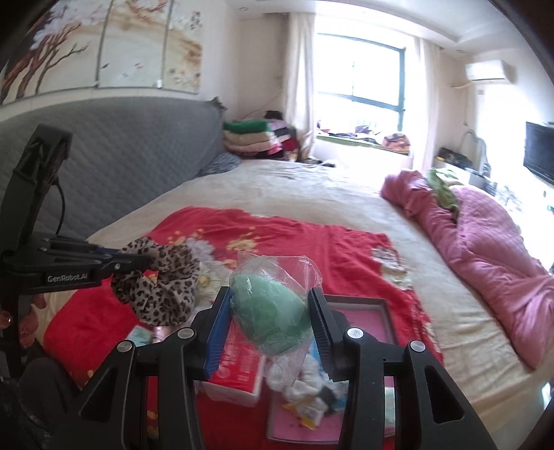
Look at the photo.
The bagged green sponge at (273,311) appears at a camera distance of ten centimetres.
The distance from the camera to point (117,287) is fifteen centimetres.
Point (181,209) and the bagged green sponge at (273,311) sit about eighty-two centimetres from each other.
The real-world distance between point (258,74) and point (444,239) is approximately two hundred ninety-five centimetres.
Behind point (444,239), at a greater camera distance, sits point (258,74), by one hundred sixty-nine centimetres.
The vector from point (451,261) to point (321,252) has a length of fifty centimetres.
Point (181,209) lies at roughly eighty-one centimetres from the camera.
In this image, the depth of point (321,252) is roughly sixty-four centimetres.
